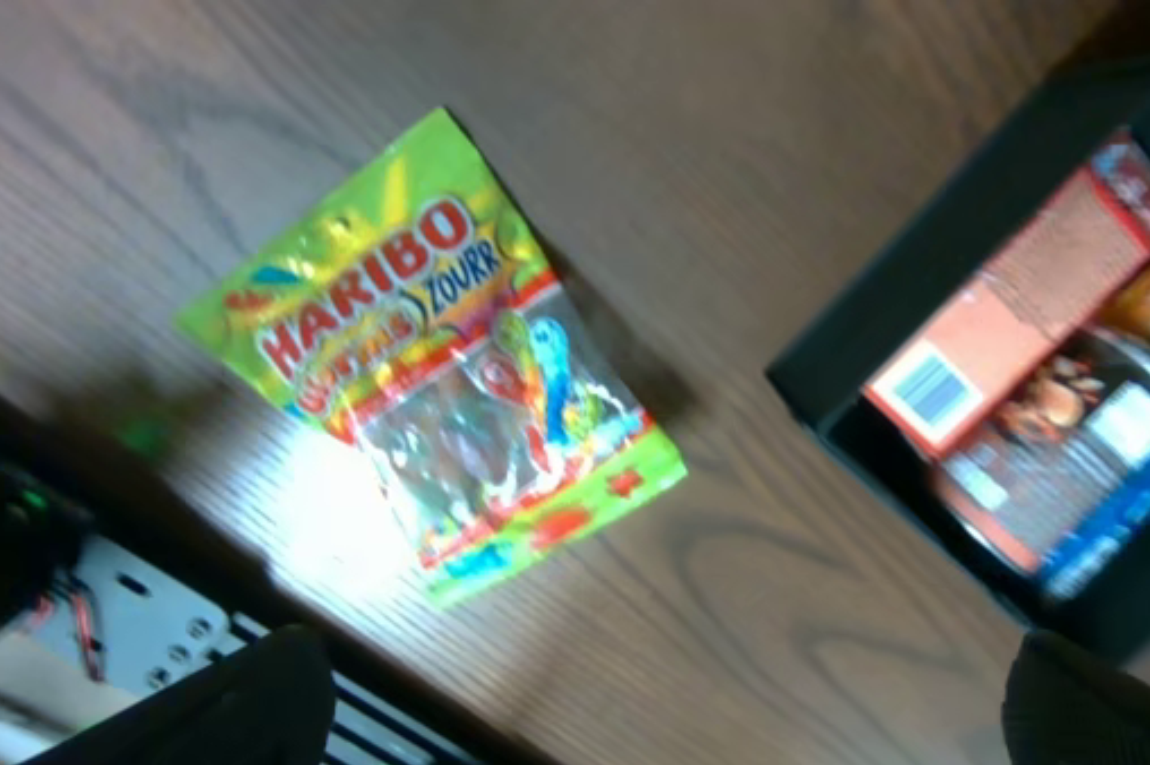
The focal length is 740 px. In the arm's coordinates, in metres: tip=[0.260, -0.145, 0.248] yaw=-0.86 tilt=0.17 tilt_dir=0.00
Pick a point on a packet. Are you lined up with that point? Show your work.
Packet: at (392, 320)
Going straight down, the gripper lands at: (600, 300)
Offset right in the picture ≈ -0.088 m
Offset up in the picture ≈ -0.002 m
Picture right, in the arm's axes = (cos(yaw), sin(yaw)) = (cos(-0.86), sin(-0.86)) = (0.652, -0.758)
Picture up, in the arm's axes = (-sin(yaw), cos(yaw)) = (0.758, 0.652)
Move = offset right * picture right + offset up * picture up = -0.088 * (0.652, -0.758) + (-0.002) * (0.758, 0.652) = (-0.059, 0.065) m
Target = tip + move = (0.260, -0.145) + (-0.059, 0.065) = (0.201, -0.080) m
Length of the move = sqrt((-0.059)^2 + 0.065^2) = 0.088 m
Lined up (within 0.02 m)? 0.088 >= 0.02, so no
